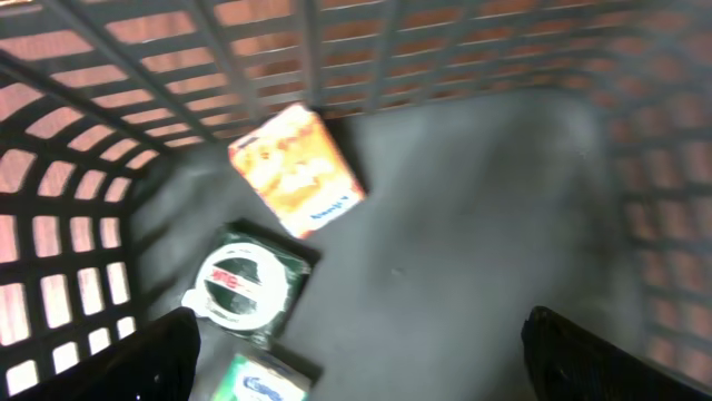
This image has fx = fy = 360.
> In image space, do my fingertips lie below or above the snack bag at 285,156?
below
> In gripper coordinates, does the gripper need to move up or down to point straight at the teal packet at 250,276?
down
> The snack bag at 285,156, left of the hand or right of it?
left
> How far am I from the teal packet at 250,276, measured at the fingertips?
15.5 cm
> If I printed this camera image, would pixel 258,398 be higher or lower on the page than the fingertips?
lower
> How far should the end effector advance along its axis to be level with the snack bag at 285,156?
13.2 cm
